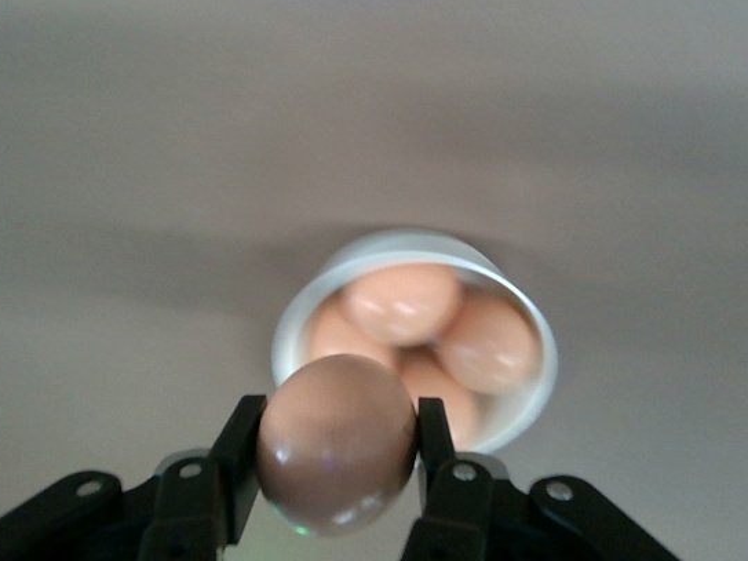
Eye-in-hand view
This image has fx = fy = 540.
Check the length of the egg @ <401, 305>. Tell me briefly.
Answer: 5.0 cm end to end.
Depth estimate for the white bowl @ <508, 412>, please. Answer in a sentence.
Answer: Its depth is about 24.4 cm.
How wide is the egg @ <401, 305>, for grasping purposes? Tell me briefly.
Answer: 3.4 cm wide.
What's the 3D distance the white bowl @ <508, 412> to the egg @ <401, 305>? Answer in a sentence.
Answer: It comes to 8.0 cm.
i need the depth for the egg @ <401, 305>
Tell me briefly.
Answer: Maybe 21.3 cm.
